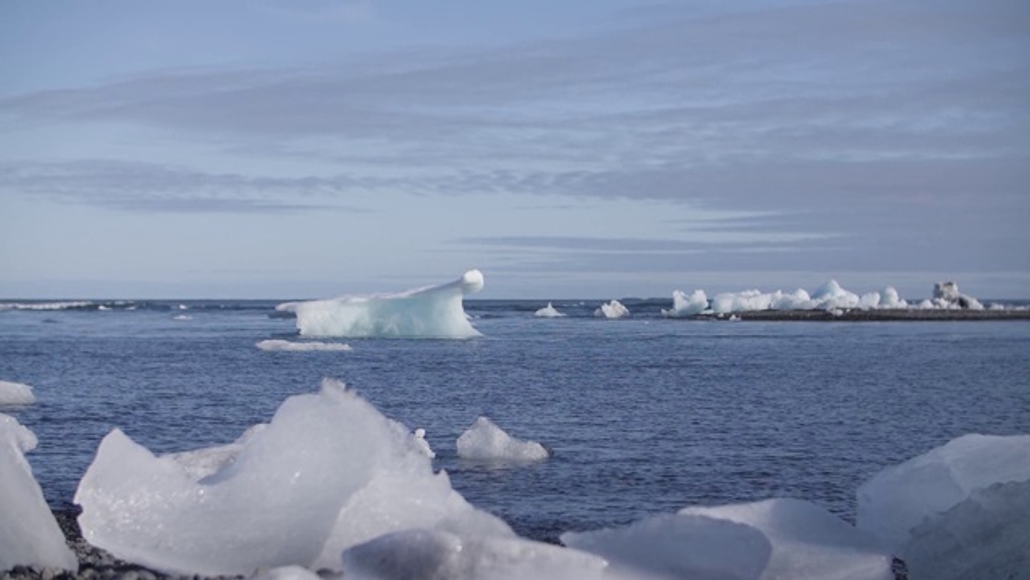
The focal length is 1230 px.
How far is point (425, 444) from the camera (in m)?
12.875
